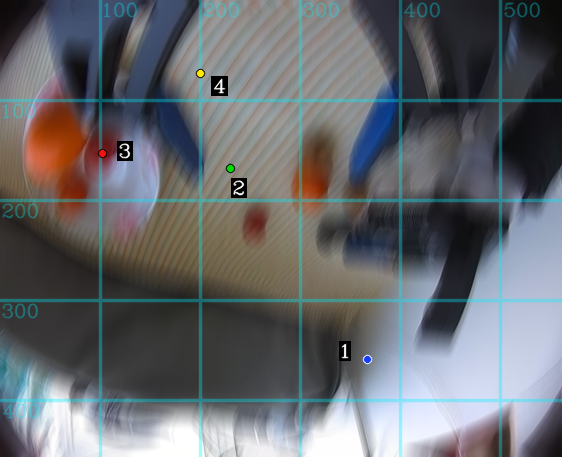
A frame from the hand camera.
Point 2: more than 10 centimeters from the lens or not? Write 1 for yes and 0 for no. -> 1
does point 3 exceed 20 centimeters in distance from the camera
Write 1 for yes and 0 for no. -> 0
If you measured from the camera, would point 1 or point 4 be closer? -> point 4
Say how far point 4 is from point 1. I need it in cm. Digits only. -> 53.4
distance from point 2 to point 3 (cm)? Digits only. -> 12.0
